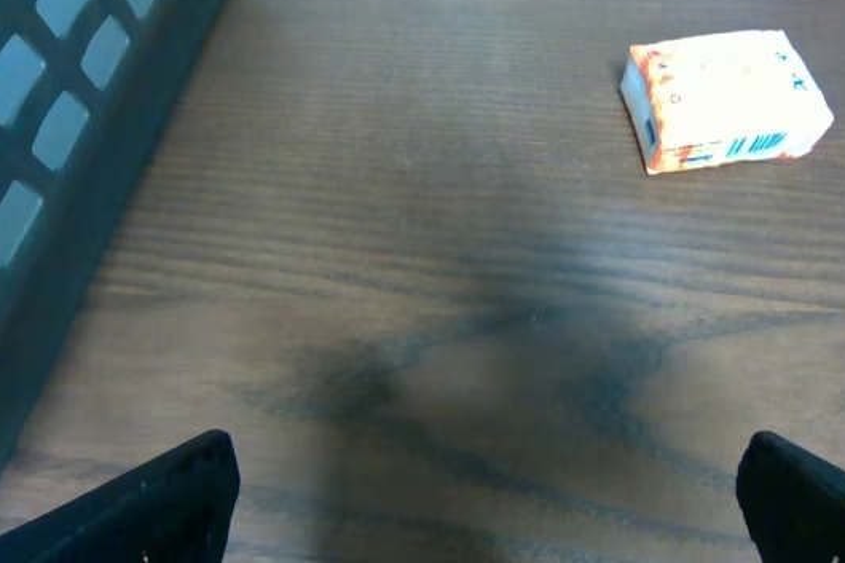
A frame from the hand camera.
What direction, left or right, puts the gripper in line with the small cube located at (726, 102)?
Confirmed: right.
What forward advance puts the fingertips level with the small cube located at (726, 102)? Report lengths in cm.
Approx. 14.7cm.
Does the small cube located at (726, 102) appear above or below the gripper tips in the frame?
The small cube located at (726, 102) appears above the gripper tips in the frame.
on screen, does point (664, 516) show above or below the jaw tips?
In the photo, point (664, 516) is below the jaw tips.
